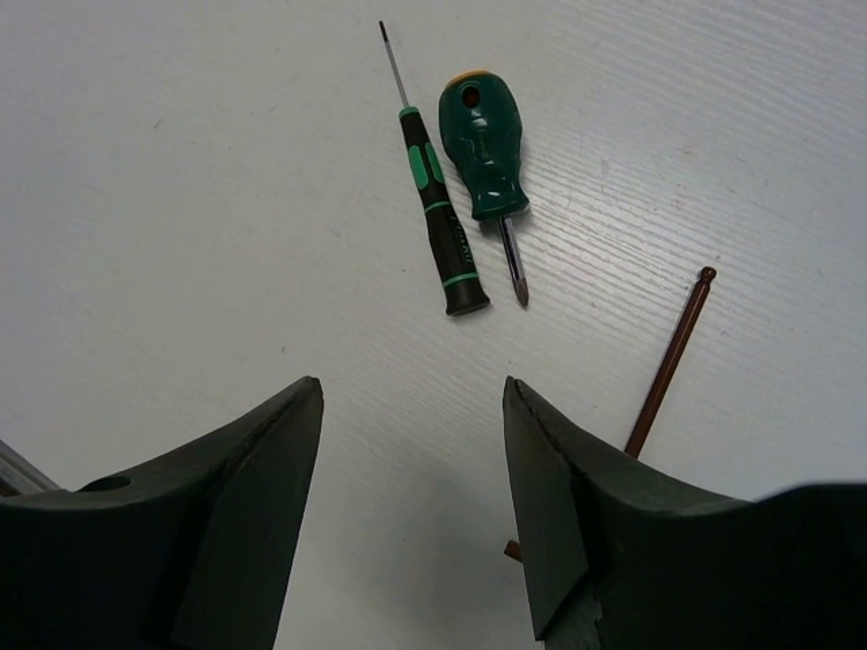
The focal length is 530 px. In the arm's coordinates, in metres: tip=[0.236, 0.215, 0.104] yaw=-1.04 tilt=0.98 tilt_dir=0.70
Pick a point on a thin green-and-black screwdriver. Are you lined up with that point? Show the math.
Thin green-and-black screwdriver: pixel (455, 264)
Going straight down, the gripper lands at: (471, 385)
Gap right in the picture ≈ -0.005 m
Gap up in the picture ≈ 0.051 m
Picture right, in the arm's axes = (cos(yaw), sin(yaw)) = (cos(-1.04), sin(-1.04)) = (0.506, -0.862)
Picture up, in the arm's axes = (-sin(yaw), cos(yaw)) = (0.862, 0.506)
Move = gap right · picture right + gap up · picture up = -0.005 · (0.506, -0.862) + 0.051 · (0.862, 0.506) = (0.041, 0.030) m
Target = tip + move = (0.236, 0.215) + (0.041, 0.030) = (0.277, 0.245) m
Distance to move = √(0.041² + 0.030²) = 0.051 m
Lined up (within 0.02 m)? 0.051 ≥ 0.02, so no
